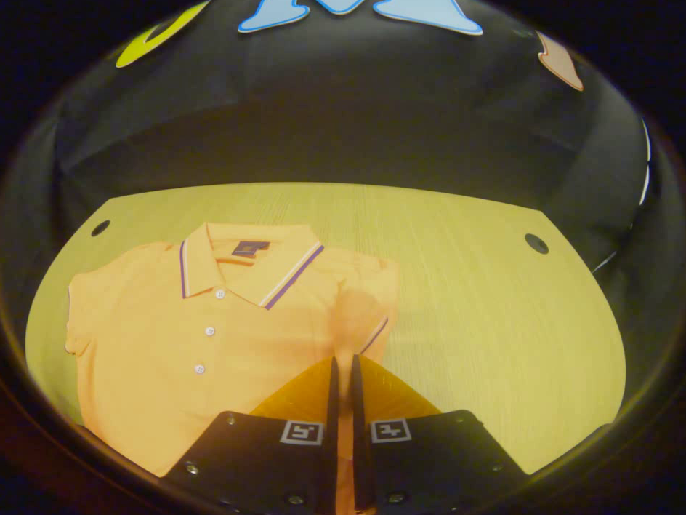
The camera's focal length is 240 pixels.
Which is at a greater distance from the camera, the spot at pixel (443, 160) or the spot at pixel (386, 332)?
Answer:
spot at pixel (443, 160)
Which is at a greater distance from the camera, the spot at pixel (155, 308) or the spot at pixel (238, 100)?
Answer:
spot at pixel (238, 100)
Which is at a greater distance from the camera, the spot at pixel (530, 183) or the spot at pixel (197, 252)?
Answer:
spot at pixel (530, 183)
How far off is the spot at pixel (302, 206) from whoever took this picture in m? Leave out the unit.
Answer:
0.333
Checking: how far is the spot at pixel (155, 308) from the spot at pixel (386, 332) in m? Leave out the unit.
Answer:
0.232
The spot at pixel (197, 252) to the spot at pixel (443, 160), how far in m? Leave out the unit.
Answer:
0.408
